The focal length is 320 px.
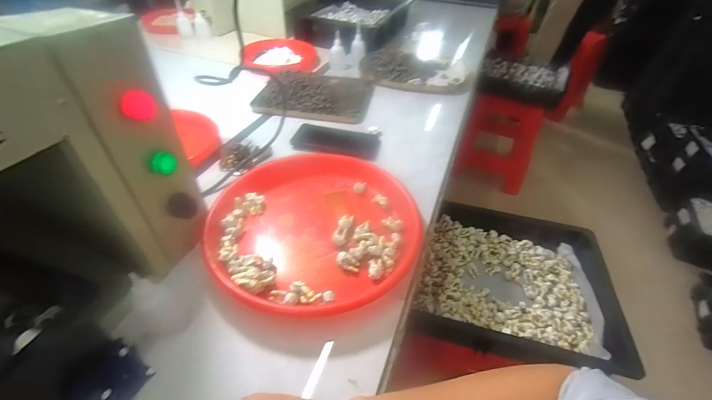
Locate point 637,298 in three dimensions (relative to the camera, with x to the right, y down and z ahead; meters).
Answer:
(1.313, 0.460, 1.497)

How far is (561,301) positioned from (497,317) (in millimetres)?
165

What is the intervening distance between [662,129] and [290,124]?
248.2cm

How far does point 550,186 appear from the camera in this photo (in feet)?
6.041

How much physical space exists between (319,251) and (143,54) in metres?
0.297

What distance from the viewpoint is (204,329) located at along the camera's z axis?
35.9 cm

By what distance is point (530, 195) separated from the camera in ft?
6.130

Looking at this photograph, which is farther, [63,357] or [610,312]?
[610,312]

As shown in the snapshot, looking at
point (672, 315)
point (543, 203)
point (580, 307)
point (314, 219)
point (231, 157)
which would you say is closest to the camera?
point (314, 219)

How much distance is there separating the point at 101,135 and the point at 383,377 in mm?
358

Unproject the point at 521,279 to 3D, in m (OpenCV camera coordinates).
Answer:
(0.367, 0.176, 0.710)

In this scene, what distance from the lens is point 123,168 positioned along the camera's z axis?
12.57 inches

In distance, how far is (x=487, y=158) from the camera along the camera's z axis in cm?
188.1

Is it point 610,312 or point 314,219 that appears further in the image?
point 610,312

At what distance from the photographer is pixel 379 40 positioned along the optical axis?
3.534 feet

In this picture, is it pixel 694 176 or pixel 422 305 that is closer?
pixel 422 305

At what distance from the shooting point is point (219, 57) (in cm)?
112.2

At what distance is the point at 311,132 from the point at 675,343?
1.782 meters

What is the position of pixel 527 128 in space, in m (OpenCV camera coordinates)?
(0.904, -0.378, 1.689)

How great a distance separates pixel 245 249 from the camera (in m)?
0.451

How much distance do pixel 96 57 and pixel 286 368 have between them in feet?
1.113

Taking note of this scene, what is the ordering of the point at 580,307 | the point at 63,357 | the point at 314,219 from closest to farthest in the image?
the point at 63,357, the point at 314,219, the point at 580,307

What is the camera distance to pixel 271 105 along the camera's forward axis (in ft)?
2.407
